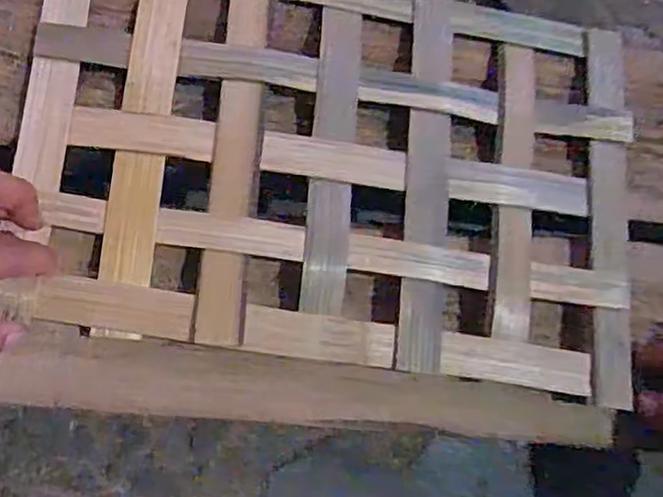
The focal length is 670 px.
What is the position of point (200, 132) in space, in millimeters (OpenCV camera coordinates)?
(-75, -65, 368)

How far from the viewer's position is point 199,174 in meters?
0.363

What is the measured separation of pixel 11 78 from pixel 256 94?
14.2 centimetres

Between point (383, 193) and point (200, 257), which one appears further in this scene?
point (383, 193)

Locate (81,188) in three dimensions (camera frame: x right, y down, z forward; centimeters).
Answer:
(-13.7, -3.3, 34.9)

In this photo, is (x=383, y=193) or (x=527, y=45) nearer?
(x=383, y=193)

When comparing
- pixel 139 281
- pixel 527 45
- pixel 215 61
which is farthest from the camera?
pixel 527 45

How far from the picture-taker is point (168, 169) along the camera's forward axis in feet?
1.181

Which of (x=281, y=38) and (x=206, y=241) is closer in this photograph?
(x=206, y=241)

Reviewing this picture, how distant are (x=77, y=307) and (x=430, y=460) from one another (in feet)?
0.795

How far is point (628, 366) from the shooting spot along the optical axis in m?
0.405

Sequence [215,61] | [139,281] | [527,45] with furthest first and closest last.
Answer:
[527,45]
[215,61]
[139,281]

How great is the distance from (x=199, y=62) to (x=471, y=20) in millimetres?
171

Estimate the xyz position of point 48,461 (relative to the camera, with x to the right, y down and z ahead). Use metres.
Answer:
(-0.171, 0.129, 0.378)

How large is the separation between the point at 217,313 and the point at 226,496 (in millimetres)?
131

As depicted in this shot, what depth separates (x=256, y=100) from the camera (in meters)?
0.378

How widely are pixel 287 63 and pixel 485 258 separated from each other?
159 mm

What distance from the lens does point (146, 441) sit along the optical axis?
0.396 metres

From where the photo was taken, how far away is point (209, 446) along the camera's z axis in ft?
1.328

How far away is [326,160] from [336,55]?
6.4 centimetres

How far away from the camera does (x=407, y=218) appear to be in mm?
389

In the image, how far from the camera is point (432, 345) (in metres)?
0.380

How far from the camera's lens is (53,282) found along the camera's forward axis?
33.1 centimetres
